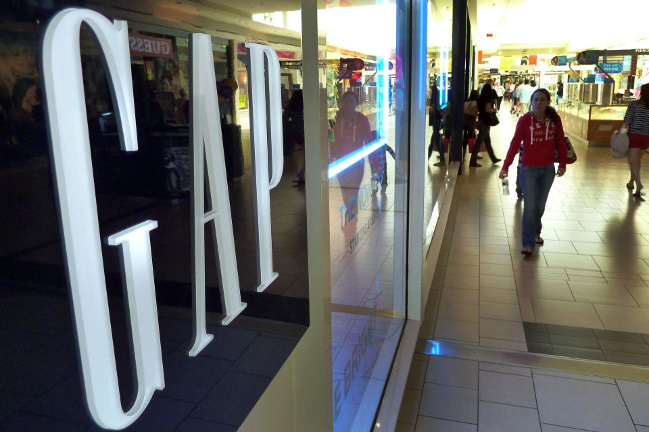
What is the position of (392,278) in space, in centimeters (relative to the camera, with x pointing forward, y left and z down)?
(290, -38, 35)

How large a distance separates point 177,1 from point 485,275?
13.4ft

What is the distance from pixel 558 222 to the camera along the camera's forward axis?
19.4ft

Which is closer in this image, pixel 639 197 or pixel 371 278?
pixel 371 278

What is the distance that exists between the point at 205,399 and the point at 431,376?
93.8 inches

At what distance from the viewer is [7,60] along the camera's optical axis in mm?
411

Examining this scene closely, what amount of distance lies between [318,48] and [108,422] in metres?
0.91

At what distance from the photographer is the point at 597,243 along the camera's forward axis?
5.10m

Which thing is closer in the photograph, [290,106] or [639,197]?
[290,106]

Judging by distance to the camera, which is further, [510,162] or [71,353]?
[510,162]

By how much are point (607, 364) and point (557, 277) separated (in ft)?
4.74

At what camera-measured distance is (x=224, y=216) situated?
2.55 ft

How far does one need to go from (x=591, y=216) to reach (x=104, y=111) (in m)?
6.48

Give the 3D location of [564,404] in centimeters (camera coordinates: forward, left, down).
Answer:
(256, -119, 94)

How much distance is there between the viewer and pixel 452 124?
8.97m

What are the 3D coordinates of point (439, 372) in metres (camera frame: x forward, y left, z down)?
(2.90, -0.64, 0.88)

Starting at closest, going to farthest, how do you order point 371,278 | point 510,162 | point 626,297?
point 371,278, point 626,297, point 510,162

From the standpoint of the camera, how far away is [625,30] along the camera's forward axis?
17.0 metres

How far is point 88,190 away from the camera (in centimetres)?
49

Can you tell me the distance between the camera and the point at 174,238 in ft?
2.16

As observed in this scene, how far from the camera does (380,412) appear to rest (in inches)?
93.9

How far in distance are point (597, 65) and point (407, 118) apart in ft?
40.9

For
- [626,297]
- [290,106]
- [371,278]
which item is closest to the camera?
[290,106]
